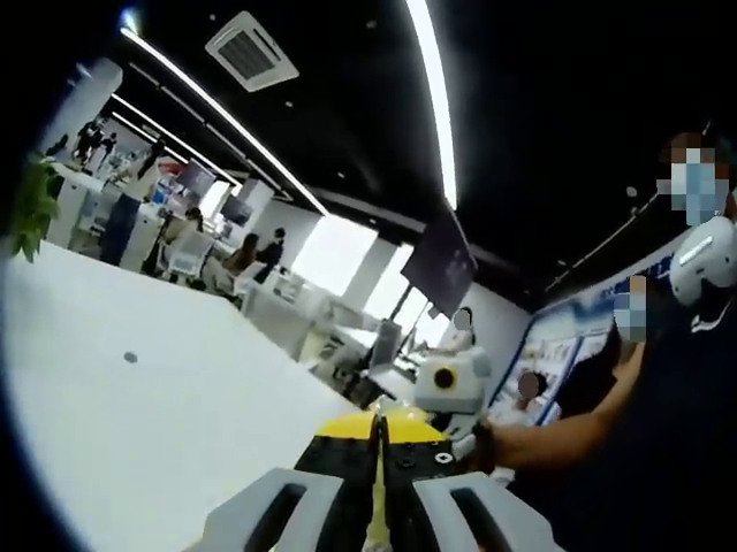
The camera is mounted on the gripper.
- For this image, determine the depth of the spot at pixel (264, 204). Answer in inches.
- ~218.3 inches
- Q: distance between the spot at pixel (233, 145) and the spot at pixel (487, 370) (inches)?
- ~229.9 inches
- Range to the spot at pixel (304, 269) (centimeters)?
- ~551.5 centimeters
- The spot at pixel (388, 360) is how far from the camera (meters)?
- ~1.135 meters
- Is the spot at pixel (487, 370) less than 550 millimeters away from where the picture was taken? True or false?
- True
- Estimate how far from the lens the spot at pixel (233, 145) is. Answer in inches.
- ~145.3 inches
